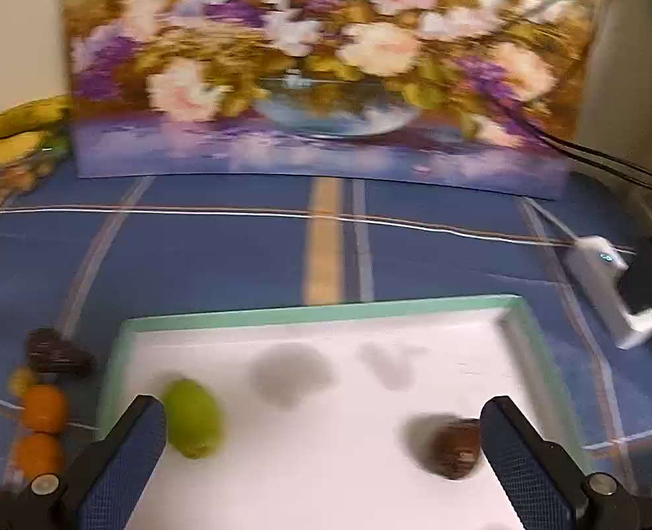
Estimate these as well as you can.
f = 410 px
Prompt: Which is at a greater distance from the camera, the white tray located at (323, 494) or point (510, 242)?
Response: point (510, 242)

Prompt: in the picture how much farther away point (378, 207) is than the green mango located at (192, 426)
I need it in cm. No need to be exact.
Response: 19 cm

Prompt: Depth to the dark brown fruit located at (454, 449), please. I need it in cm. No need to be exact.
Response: 20 cm

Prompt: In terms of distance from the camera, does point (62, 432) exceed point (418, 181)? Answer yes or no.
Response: no

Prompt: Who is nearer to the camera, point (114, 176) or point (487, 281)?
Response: point (487, 281)

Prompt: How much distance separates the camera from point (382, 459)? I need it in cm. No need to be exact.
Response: 22 cm

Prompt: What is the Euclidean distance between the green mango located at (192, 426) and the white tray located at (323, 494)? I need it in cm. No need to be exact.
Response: 8 cm

